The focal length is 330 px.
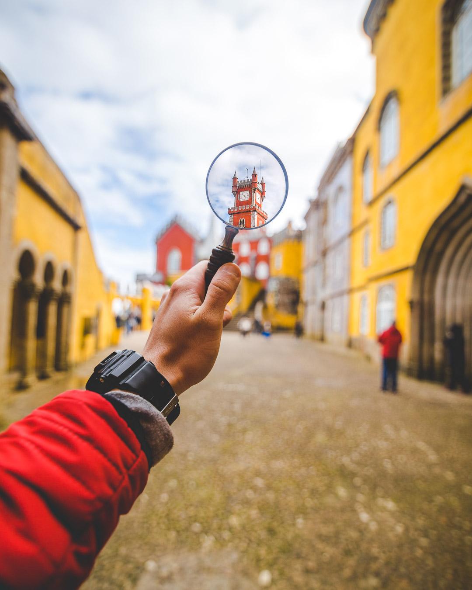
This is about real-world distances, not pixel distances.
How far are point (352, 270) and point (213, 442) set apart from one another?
14.6 meters

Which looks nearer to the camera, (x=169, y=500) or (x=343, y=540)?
(x=343, y=540)

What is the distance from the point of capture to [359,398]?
305 inches

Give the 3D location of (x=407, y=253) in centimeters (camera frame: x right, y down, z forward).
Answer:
(562, -137, 1085)

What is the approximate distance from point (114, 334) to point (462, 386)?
14.1 meters

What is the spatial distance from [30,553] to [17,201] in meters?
7.64

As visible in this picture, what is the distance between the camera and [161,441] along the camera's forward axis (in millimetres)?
887

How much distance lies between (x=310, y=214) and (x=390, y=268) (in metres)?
16.4

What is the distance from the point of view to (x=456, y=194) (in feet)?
27.5

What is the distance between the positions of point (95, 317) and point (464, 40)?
13.4m

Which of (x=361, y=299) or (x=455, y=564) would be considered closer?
(x=455, y=564)

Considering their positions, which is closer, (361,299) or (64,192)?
(64,192)

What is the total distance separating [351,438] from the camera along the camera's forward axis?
209 inches

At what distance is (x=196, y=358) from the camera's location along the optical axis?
1010 mm

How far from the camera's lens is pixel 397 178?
11.5 metres

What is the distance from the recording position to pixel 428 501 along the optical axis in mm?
3639

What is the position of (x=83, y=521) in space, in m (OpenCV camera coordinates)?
(-0.32, 0.48, 0.70)

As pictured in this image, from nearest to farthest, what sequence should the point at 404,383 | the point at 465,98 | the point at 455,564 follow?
the point at 455,564 < the point at 465,98 < the point at 404,383

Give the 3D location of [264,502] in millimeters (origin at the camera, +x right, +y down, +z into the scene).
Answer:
(307, 2263, 3604)

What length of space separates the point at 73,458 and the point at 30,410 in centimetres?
665

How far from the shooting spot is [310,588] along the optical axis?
2.58 meters

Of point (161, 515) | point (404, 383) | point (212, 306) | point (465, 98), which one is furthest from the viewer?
point (404, 383)

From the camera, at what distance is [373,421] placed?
6.12 metres
